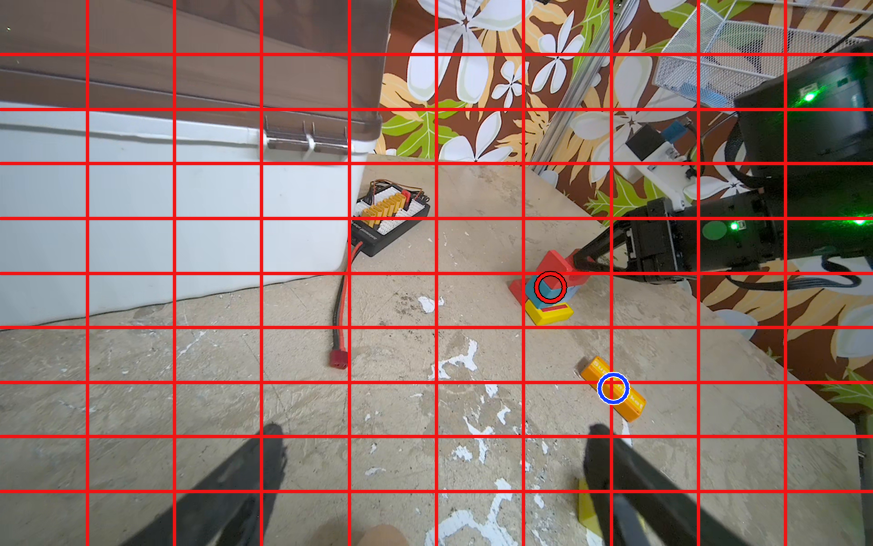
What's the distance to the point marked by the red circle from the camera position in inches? 13.3 in
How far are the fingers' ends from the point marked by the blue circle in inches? 11.1 in
